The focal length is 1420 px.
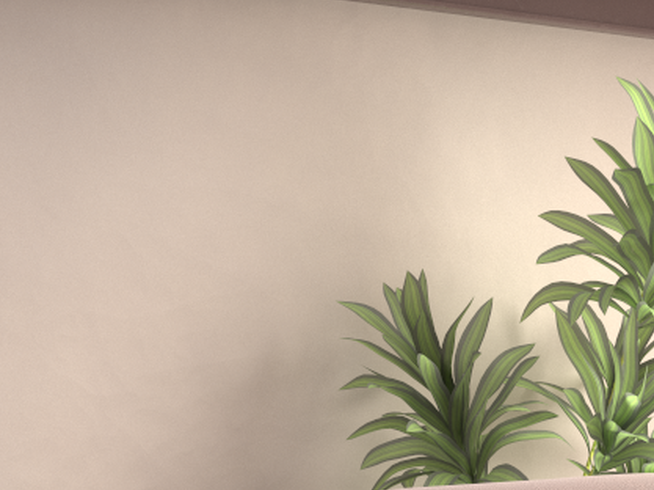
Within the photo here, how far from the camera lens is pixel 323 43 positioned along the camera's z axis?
3.74 meters

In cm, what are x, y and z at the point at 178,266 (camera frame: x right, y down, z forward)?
(-36, 6, 354)

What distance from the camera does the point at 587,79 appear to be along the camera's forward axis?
13.5ft

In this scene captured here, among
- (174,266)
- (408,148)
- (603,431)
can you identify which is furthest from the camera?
(408,148)

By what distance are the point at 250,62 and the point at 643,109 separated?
944mm

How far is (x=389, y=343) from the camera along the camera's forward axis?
3666 mm

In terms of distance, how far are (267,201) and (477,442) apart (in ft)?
2.60

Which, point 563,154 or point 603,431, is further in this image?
point 563,154

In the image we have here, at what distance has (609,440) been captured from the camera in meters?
3.32

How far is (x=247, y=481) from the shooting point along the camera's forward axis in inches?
142

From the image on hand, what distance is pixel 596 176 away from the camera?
3.55 m

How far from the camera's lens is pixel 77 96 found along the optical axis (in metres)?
3.44

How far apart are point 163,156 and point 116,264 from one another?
28 centimetres

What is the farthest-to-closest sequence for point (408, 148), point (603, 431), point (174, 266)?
point (408, 148) → point (174, 266) → point (603, 431)

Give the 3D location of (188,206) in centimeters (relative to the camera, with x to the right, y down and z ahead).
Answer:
(-33, -8, 356)

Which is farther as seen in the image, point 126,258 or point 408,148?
point 408,148

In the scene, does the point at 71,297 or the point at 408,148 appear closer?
the point at 71,297

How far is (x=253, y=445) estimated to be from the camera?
11.9 ft

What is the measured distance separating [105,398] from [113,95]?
0.69 metres

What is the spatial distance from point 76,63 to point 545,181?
1336 mm

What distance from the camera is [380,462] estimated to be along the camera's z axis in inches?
141

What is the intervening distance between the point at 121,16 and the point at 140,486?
108 cm

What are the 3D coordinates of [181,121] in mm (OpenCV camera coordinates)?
(-343, -276, 3555)
